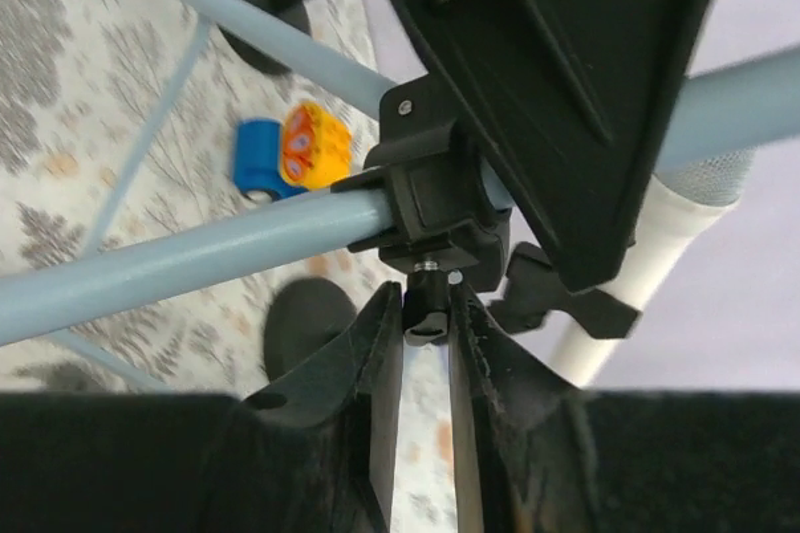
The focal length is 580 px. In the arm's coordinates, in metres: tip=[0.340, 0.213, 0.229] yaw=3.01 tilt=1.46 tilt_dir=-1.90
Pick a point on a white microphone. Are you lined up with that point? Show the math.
White microphone: at (691, 195)
Where the gripper would land if it went straight down: (423, 291)
Gap right in the picture ~ 0.140 m
Gap up in the picture ~ 0.079 m
Picture right, in the arm's axes = (cos(yaw), sin(yaw)) = (cos(3.01), sin(3.01)) = (-0.991, 0.131)
Picture up, in the arm's axes = (-sin(yaw), cos(yaw)) = (-0.131, -0.991)
Move = gap right * picture right + gap up * picture up = 0.140 * (-0.991, 0.131) + 0.079 * (-0.131, -0.991) = (-0.149, -0.060) m
Target = tip + move = (0.340, 0.213) + (-0.149, -0.060) = (0.191, 0.153) m
Length of the move = sqrt((-0.149)**2 + (-0.060)**2) = 0.161 m
Lined up (within 0.02 m)? 0.161 >= 0.02, so no
